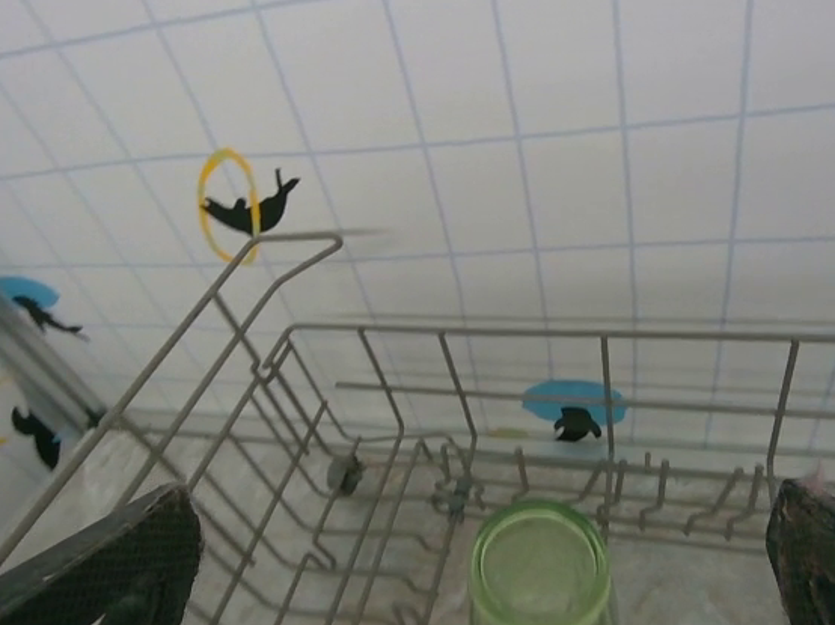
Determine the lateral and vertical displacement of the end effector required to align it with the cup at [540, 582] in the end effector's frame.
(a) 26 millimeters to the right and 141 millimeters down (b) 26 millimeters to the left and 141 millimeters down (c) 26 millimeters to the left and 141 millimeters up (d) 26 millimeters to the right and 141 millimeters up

(a)

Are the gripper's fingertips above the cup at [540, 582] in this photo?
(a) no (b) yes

(b)

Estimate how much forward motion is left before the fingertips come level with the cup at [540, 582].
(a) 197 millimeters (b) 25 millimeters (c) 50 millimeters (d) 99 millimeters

(d)

